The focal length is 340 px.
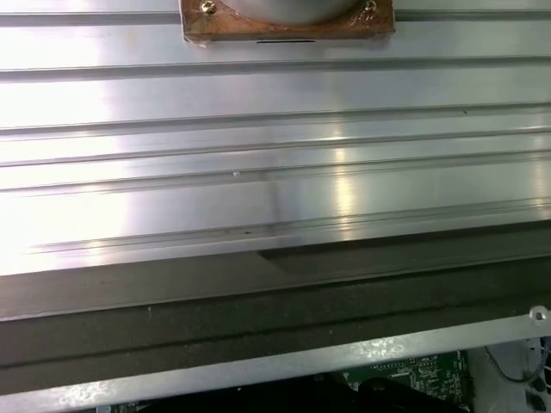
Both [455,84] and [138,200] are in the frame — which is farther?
[455,84]

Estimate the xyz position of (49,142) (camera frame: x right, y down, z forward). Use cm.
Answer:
(-15.8, -4.8, 23.5)

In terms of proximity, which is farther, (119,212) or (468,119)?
(468,119)

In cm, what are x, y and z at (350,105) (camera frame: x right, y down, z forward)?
(5.8, -8.1, 26.2)

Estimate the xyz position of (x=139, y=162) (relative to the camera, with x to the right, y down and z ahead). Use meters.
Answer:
(-0.098, -0.035, 0.244)

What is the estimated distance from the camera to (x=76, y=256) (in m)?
0.240

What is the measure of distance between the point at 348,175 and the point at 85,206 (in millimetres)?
196

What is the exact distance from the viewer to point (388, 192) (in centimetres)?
27.1

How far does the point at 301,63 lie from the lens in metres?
0.256

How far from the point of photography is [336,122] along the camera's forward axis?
262 mm

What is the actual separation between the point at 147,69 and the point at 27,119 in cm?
8.8

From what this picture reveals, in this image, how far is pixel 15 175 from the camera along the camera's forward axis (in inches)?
9.21

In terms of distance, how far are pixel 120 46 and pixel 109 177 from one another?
9.3 cm

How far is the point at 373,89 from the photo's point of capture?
0.264 meters

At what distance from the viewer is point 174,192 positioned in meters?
0.250

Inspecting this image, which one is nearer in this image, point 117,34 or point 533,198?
point 117,34

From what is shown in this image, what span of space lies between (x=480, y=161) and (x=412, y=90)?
83 mm

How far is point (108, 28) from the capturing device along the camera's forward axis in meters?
0.240

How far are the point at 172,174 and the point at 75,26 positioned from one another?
124mm

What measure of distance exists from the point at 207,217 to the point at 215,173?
0.033 m

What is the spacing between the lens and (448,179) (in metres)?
0.277
